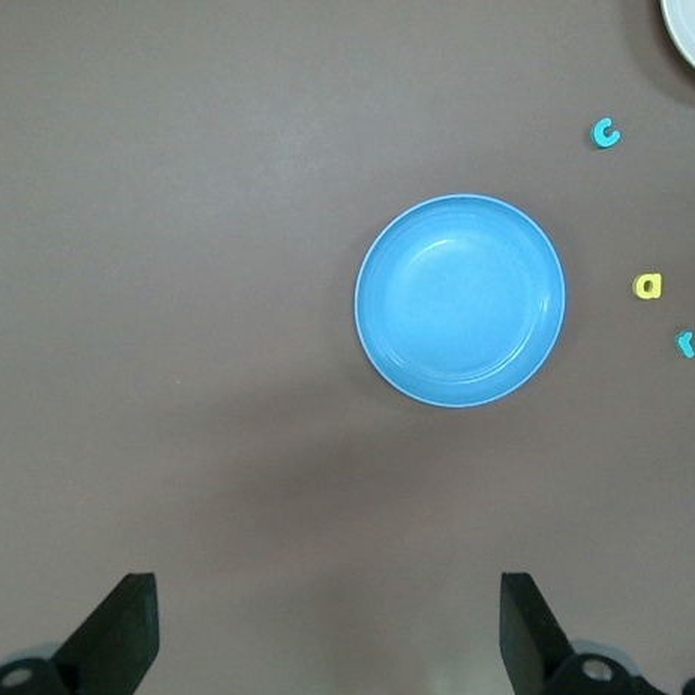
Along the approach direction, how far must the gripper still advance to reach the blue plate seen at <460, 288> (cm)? roughly 39.9 cm
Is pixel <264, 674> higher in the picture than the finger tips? no
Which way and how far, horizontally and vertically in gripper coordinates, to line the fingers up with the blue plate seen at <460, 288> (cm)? right: 9.8 cm, up: 10.2 cm
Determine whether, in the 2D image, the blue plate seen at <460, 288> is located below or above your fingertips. above
